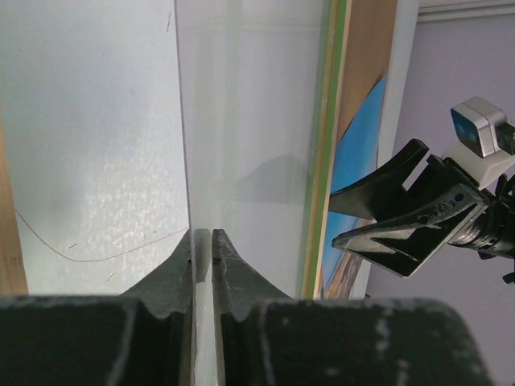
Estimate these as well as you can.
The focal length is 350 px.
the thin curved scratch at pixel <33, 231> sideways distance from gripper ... 0.06 m left
